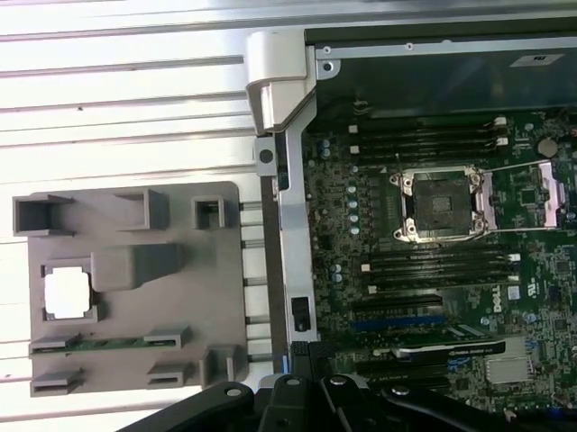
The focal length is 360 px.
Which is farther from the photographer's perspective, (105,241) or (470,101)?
(105,241)

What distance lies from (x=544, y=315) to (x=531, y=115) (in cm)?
20.7

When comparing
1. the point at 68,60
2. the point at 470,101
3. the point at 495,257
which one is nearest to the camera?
the point at 470,101

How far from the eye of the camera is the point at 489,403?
0.36m

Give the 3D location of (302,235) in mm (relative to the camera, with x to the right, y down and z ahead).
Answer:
(9, 8, 206)

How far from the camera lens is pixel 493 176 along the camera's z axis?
365 millimetres

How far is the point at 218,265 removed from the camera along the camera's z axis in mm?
368

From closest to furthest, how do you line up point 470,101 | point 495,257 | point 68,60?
point 470,101 < point 495,257 < point 68,60

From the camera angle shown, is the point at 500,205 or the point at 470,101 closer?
the point at 470,101

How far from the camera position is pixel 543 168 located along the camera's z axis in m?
0.31

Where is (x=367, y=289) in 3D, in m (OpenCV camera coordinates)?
(0.080, 0.068, 0.354)

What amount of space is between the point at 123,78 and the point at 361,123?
258 mm

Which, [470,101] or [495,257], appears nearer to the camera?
[470,101]

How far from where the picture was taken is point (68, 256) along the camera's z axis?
364 mm

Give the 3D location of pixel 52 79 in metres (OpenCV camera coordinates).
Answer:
(-0.251, -0.152, 0.378)

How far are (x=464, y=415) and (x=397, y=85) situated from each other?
0.24 m

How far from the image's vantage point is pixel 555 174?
365 mm

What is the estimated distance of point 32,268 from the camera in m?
0.36

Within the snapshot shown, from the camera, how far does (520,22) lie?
0.21 meters

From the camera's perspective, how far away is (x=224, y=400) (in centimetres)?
9.8

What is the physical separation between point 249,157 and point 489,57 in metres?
0.23

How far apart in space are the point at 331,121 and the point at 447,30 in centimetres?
15.7

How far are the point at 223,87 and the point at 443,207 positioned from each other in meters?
0.26
